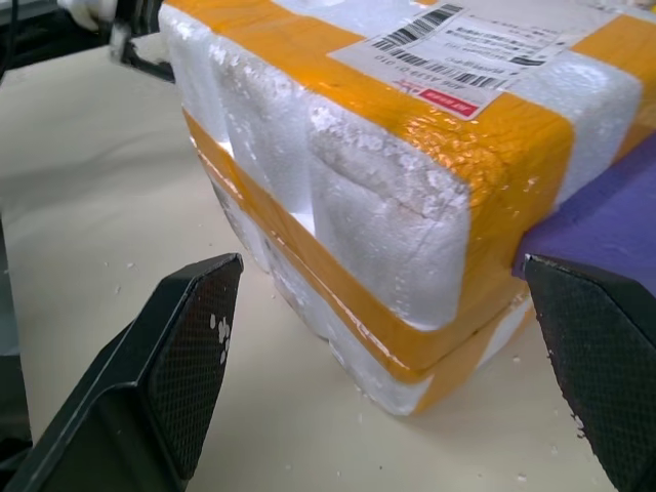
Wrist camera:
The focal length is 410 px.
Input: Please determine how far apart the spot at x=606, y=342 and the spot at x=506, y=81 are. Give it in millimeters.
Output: 84
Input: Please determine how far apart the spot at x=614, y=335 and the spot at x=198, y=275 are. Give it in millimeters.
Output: 75
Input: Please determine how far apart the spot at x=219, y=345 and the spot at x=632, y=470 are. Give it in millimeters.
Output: 76
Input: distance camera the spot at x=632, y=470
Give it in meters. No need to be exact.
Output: 0.06
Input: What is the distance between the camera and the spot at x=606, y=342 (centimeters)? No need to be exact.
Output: 7
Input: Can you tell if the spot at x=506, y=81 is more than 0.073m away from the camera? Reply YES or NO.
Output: YES
